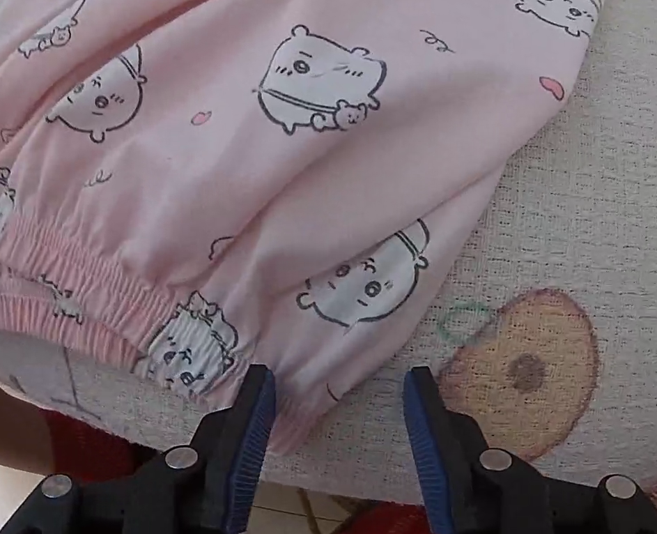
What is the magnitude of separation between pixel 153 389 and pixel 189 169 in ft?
0.235

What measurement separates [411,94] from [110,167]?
9.6 cm

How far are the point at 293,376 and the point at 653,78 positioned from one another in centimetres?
18.3

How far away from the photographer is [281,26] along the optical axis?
0.123 m

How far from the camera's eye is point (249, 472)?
0.079 meters

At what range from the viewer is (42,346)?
0.438 ft

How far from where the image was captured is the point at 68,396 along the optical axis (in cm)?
13.3

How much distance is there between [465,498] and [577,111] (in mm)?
137

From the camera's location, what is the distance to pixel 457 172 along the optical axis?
118 millimetres

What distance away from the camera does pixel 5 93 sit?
126mm

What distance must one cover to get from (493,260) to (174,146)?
105 millimetres

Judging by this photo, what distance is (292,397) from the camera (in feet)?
0.389

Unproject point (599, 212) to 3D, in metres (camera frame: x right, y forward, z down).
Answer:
(0.093, 0.125, -0.019)

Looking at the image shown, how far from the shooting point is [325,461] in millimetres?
126

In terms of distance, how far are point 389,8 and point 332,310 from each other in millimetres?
100

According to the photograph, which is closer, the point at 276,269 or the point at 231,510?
the point at 231,510

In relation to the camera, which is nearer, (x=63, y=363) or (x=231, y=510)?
(x=231, y=510)

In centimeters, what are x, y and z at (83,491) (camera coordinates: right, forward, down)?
(-4.8, 6.4, 4.3)

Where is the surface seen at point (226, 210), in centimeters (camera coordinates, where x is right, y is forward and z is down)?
(-2.8, 11.6, -1.6)

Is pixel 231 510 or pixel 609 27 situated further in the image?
pixel 609 27

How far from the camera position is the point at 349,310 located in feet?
0.388
